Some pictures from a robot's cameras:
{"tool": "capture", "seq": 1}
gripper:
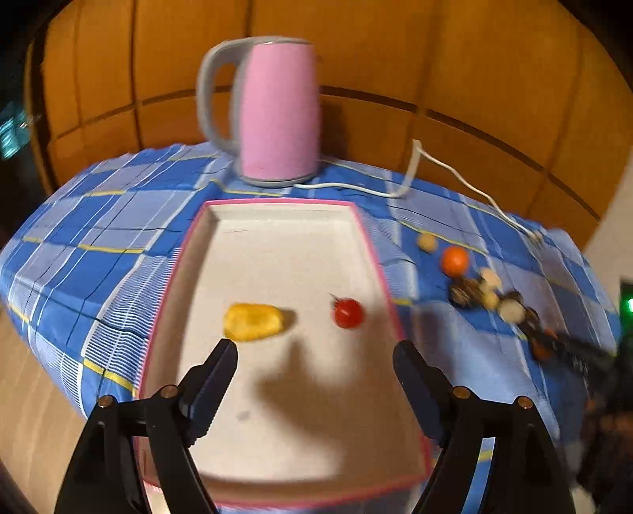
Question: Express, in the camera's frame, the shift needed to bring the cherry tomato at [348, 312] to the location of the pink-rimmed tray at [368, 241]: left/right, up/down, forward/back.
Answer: 3 cm to the right, then 7 cm up, then 6 cm forward

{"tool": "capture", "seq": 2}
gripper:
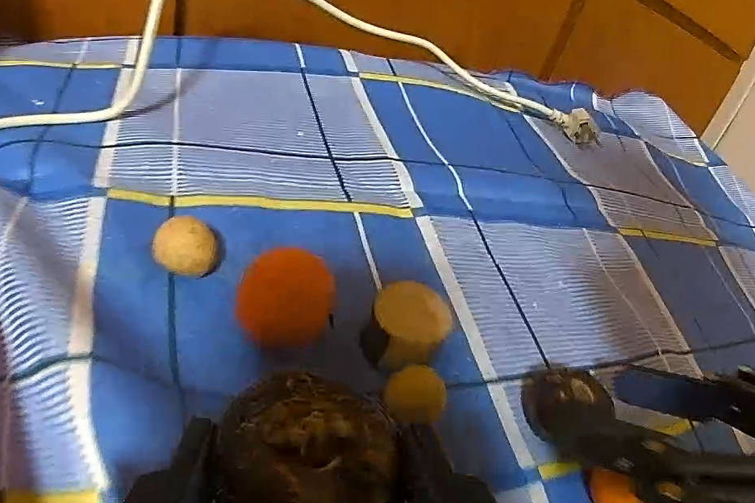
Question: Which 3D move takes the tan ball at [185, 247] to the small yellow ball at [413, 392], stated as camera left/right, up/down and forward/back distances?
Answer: 9 cm to the right, then 6 cm down, then 2 cm back

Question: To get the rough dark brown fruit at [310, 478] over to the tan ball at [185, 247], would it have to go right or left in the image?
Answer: left

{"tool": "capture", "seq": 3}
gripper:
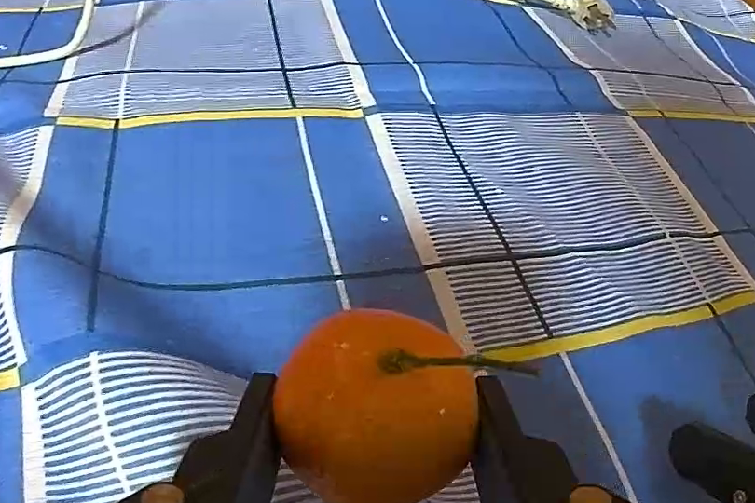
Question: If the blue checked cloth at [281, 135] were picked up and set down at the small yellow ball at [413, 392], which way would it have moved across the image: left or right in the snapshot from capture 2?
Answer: right

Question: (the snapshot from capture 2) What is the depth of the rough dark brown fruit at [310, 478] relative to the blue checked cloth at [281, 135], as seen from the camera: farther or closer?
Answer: closer

